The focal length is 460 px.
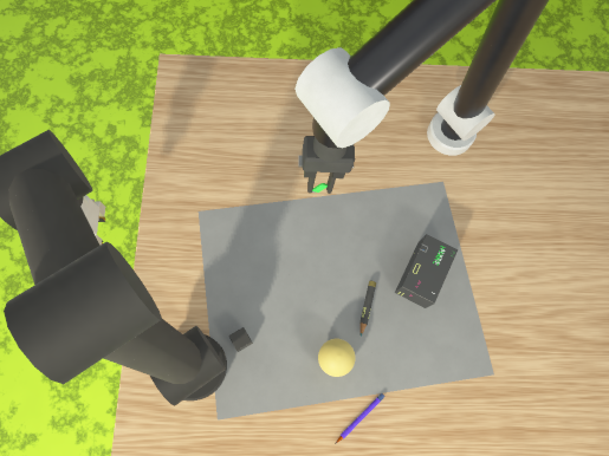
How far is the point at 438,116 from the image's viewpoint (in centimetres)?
112.5

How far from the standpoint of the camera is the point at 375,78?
57.3cm

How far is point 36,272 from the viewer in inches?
18.88

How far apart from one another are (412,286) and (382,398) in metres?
0.23

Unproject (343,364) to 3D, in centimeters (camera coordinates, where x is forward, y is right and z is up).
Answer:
(88.8, 7.6, -26.4)

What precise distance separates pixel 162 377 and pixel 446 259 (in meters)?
0.61

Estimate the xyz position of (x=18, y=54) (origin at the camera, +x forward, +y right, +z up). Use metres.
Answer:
(2.113, -1.297, 0.785)

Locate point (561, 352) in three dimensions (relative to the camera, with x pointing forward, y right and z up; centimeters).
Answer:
(99.0, 55.1, -26.8)

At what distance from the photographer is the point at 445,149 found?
1109 mm

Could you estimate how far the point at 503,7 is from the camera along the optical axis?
0.70 m

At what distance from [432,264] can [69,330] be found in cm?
73.3

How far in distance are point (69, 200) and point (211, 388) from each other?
0.49 metres

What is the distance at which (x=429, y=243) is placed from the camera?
0.98m

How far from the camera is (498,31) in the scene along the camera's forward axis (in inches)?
29.09

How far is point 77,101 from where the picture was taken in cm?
205.3

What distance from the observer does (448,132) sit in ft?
3.58

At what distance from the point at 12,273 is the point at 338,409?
1494 millimetres
